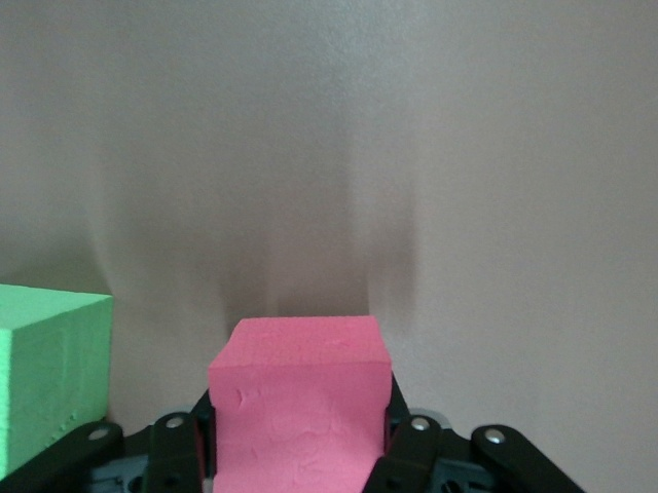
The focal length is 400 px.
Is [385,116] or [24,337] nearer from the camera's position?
[24,337]

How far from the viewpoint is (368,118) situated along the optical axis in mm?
184

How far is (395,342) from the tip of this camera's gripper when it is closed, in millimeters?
52

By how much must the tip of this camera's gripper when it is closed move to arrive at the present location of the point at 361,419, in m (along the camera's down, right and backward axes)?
(-0.009, 0.019, 0.039)

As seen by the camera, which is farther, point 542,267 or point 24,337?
point 542,267

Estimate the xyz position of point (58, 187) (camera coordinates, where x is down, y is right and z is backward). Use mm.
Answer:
(-30, -127, -183)

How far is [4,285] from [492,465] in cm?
21.7

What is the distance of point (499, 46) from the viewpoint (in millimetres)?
183

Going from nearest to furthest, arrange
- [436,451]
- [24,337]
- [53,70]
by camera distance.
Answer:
[436,451]
[24,337]
[53,70]

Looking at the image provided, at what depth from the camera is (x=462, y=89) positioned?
0.184m

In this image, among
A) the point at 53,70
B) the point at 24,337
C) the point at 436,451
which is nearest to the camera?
the point at 436,451

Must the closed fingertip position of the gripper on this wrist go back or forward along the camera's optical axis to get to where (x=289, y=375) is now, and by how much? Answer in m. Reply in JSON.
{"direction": "back", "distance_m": 0.042}

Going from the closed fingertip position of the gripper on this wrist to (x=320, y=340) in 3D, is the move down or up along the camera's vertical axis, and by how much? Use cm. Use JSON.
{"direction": "up", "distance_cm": 3.0}

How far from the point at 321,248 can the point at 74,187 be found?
0.387 feet

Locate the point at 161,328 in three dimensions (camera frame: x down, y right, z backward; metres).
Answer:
(0.037, -0.081, -0.189)

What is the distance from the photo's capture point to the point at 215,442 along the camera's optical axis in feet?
0.417

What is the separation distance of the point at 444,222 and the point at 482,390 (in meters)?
0.085

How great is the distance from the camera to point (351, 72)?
7.16 inches

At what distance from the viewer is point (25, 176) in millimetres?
183

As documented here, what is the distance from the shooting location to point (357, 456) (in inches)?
4.99

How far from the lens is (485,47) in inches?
7.21

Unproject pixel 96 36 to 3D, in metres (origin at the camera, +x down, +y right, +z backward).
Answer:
(-0.097, -0.107, -0.179)

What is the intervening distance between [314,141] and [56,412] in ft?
0.511

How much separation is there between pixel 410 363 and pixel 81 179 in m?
0.178

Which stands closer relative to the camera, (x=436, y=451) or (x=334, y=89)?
(x=436, y=451)

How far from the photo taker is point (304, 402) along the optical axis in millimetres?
124

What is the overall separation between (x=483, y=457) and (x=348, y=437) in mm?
42
